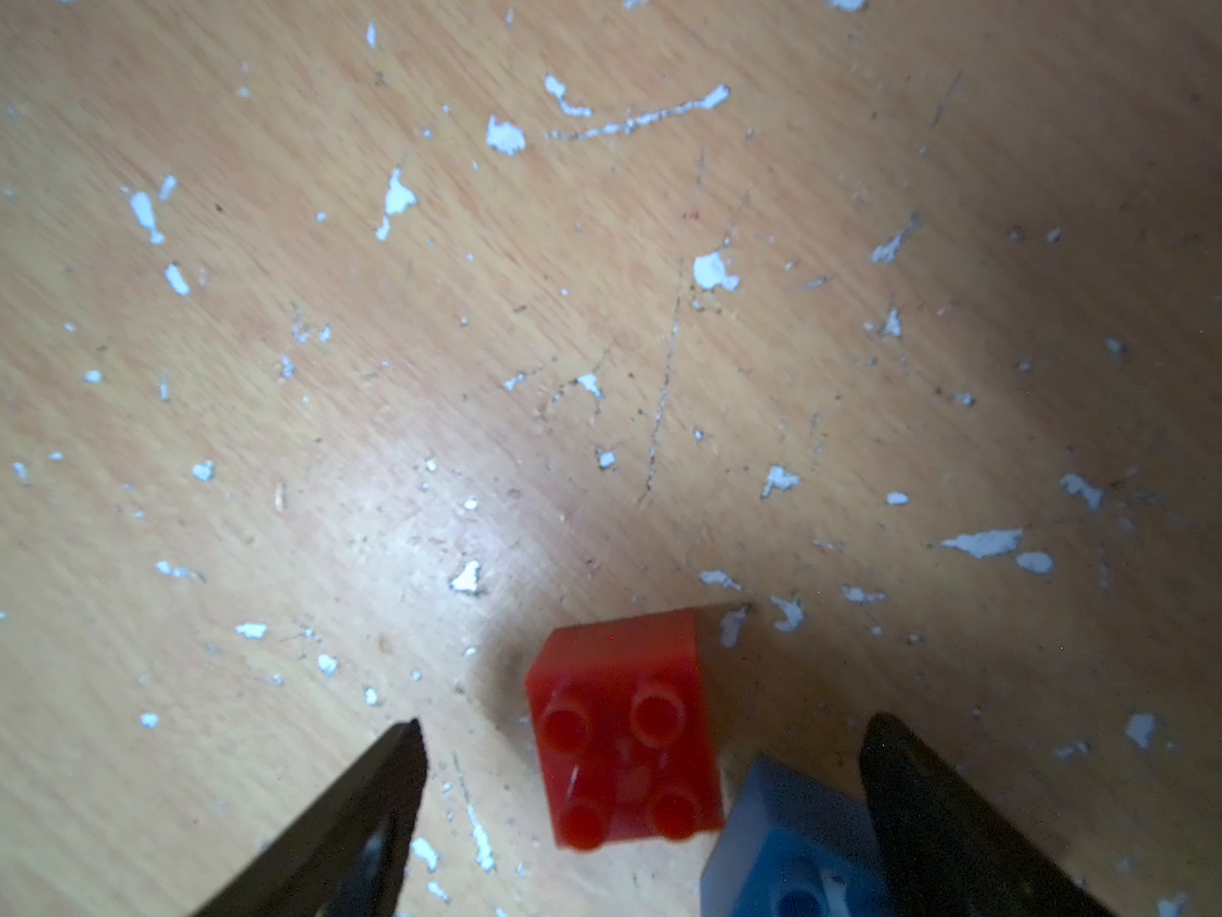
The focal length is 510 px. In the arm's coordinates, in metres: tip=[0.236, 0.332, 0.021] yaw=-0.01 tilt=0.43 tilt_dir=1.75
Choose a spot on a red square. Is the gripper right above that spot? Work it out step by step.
Red square: pixel (613, 682)
Spot straight below the gripper: (632, 746)
Offset right in the image ≈ -0.003 m
Offset up in the image ≈ 0.014 m
Image right, in the arm's axes = (cos(yaw), sin(yaw)) = (cos(-0.01), sin(-0.01)) = (1.000, -0.010)
Image up, in the arm's axes = (-sin(yaw), cos(yaw)) = (0.010, 1.000)
Move = offset right × image right + offset up × image up = -0.003 × (1.000, -0.010) + 0.014 × (0.010, 1.000) = (-0.003, 0.014) m
Target = tip + move = (0.236, 0.332) + (-0.003, 0.014) = (0.233, 0.346) m
Length of the move = √((-0.003)² + 0.014²) = 0.014 m
Lined up (within 0.02 m)? 0.014 < 0.02, so yes
